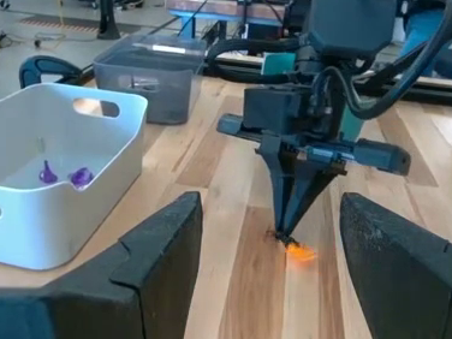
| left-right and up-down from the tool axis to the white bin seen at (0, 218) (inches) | left: 7.2; down: 3.5 |
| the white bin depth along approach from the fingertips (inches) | 5.8 |
